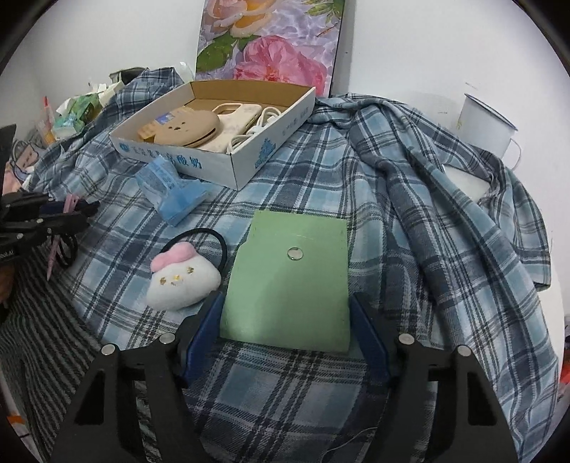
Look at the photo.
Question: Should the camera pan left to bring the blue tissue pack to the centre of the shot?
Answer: Yes.

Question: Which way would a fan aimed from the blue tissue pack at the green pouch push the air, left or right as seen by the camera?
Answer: Right.

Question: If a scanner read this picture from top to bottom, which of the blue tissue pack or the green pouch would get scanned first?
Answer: The blue tissue pack.

